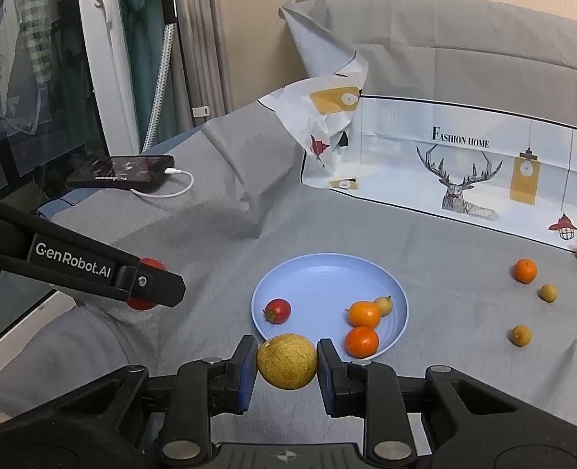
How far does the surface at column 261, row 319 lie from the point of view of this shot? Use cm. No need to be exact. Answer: 44
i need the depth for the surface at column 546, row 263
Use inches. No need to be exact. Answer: 20
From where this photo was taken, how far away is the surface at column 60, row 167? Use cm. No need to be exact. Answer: 162
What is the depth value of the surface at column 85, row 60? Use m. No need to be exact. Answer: 0.98
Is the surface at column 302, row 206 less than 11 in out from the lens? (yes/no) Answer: no
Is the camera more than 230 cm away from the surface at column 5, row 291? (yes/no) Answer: no
